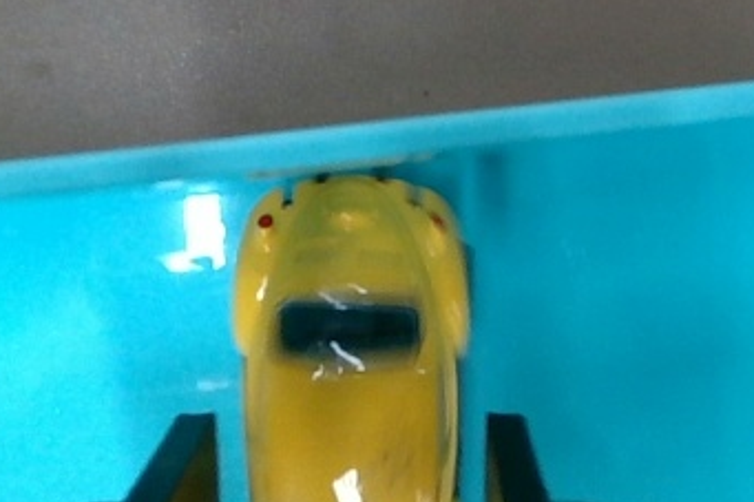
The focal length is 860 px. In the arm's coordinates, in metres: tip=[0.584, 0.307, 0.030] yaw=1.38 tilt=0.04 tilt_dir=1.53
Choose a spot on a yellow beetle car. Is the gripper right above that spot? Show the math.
Yellow beetle car: at (350, 423)
Going straight down, the gripper lands at: (348, 457)
Gap right in the picture ≈ 0.001 m
Gap up in the picture ≈ 0.019 m
Picture right, in the arm's axes = (cos(yaw), sin(yaw)) = (cos(1.38), sin(1.38)) = (0.190, 0.982)
Picture up, in the arm's axes = (-sin(yaw), cos(yaw)) = (-0.982, 0.190)
Move = gap right × picture right + gap up × picture up = 0.001 × (0.190, 0.982) + 0.019 × (-0.982, 0.190) = (-0.018, 0.005) m
Goal = tip + move = (0.584, 0.307) + (-0.018, 0.005) = (0.566, 0.312) m
Distance to move = √((-0.018)² + 0.005²) = 0.019 m
Lined up (within 0.02 m)? 0.019 < 0.02, so yes
